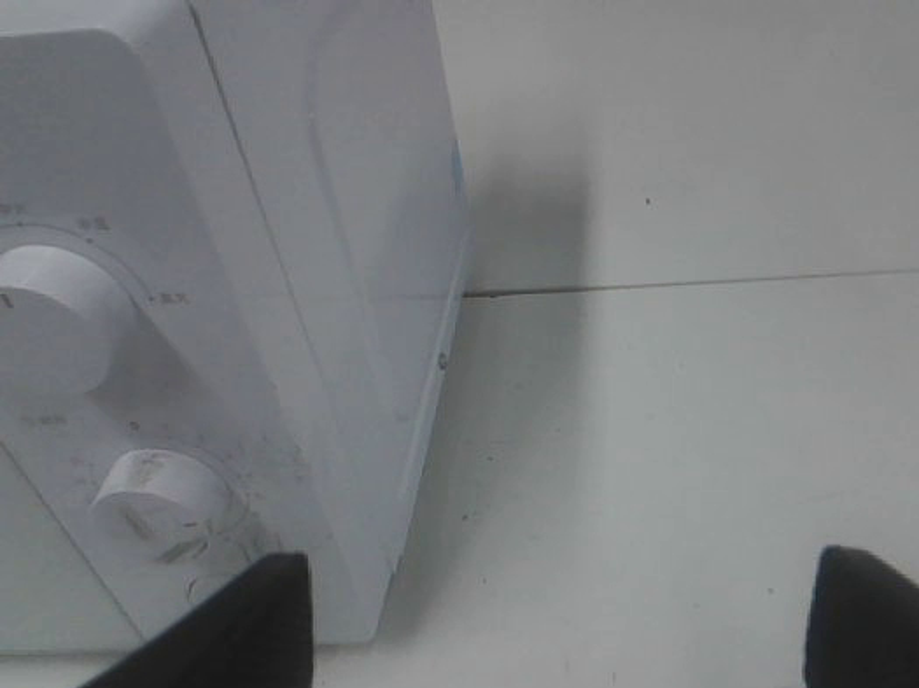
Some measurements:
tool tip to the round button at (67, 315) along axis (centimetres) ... 11
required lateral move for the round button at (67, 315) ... left
